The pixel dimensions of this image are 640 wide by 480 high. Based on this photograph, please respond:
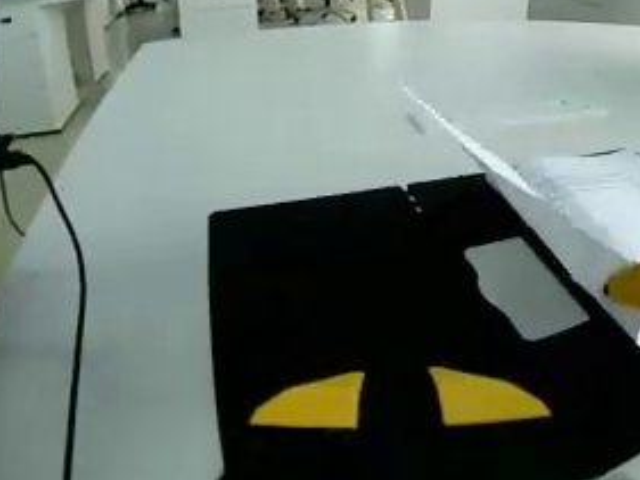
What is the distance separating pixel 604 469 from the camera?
0.21m

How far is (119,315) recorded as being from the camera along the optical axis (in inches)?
13.31

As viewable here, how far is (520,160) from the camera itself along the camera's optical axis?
0.49m

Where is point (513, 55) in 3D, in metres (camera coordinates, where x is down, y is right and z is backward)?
(-0.350, 0.369, -0.818)

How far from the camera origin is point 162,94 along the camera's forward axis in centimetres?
70.5

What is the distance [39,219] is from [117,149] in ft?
0.51

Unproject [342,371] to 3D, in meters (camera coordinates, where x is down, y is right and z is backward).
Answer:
(0.083, 0.012, -0.293)

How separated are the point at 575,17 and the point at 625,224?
11.247 ft

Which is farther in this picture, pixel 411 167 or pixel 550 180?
pixel 411 167

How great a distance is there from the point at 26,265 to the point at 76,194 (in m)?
0.12

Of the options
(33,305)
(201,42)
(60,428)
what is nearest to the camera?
(60,428)

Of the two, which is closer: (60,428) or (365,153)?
(60,428)

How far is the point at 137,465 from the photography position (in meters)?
0.24

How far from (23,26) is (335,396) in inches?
100.71

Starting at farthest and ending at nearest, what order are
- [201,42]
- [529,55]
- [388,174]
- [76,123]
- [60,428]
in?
[76,123] → [201,42] → [529,55] → [388,174] → [60,428]

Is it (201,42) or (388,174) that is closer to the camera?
(388,174)

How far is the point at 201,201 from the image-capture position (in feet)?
1.50

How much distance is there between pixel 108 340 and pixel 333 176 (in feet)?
0.90

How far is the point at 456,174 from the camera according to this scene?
0.47 metres

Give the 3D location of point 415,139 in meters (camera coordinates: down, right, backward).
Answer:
(-0.116, 0.110, -0.540)

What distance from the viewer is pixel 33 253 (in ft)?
1.30

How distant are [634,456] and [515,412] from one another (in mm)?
208

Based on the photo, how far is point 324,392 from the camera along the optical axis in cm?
10.4
